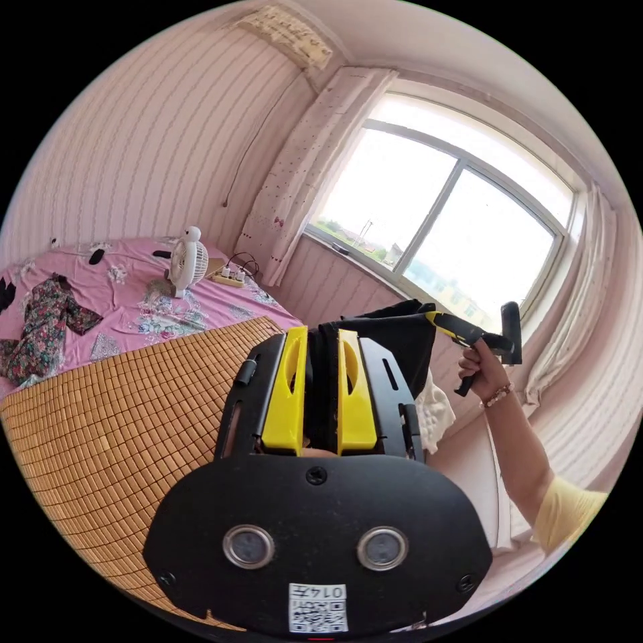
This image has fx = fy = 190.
Estimate, in the real 3D scene, the distance from the point at (326, 209) to the small white fan at (186, 261). Don't guess: give "unknown" if it isn't shown.
Answer:
55.2 inches
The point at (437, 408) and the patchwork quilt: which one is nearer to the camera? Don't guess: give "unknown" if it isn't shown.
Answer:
unknown
Which one is farther, camera-wise: the point at (431, 433) or the point at (278, 180)?
Answer:
The point at (278, 180)
